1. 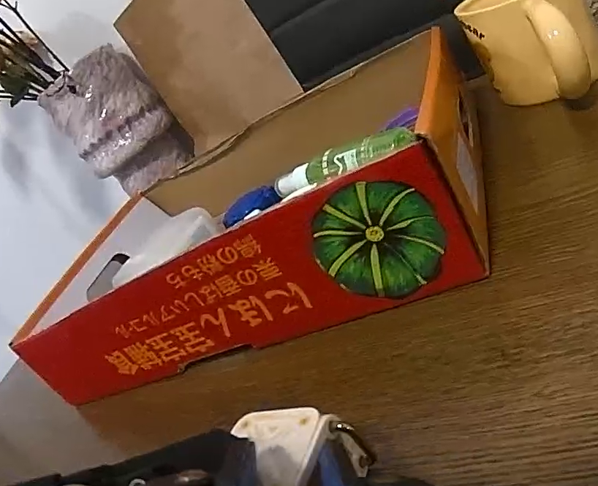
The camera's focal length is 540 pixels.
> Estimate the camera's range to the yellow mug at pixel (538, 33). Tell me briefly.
Depth: 29.1 centimetres.
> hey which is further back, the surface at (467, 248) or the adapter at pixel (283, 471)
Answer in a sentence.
The surface at (467, 248) is deeper.
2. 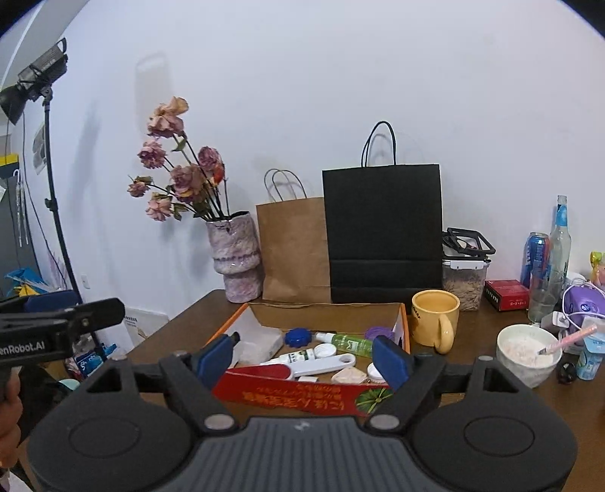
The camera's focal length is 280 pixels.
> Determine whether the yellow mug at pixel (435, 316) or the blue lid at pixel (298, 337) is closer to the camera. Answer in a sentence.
The yellow mug is closer.
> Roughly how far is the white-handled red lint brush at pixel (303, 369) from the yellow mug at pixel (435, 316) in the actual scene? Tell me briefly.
Roughly 24.7 centimetres in a straight line.
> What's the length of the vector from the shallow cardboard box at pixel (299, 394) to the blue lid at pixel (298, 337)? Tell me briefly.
roughly 19.1 centimetres
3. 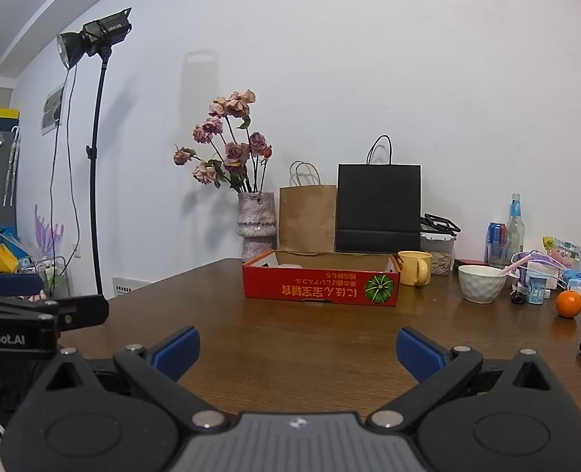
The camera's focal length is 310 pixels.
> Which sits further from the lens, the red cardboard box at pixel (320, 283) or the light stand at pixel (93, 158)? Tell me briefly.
the light stand
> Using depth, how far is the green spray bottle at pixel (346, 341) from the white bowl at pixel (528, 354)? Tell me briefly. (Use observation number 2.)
Estimated: 32.8 centimetres.
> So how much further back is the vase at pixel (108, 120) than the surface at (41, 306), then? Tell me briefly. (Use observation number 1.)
Approximately 25.8 centimetres.
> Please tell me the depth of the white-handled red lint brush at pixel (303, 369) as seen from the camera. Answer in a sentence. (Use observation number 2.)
It's about 44.7 centimetres away.
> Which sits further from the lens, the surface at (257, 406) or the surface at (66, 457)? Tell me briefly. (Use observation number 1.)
The surface at (66, 457), I'd say.
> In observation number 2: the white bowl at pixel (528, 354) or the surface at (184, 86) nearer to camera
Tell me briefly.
Going with the white bowl at pixel (528, 354).
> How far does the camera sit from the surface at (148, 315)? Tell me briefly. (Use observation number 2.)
Around 117.1 centimetres.
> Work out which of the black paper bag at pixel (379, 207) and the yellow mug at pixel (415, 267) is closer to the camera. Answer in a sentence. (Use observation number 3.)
The yellow mug is closer.
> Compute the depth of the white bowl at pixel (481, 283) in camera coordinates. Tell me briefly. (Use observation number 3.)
Roughly 54.8 centimetres.
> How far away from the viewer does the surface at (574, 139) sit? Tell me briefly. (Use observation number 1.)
Close to 28.2 centimetres.
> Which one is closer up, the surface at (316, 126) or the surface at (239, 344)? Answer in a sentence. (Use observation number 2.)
Pretty sure it's the surface at (239, 344).
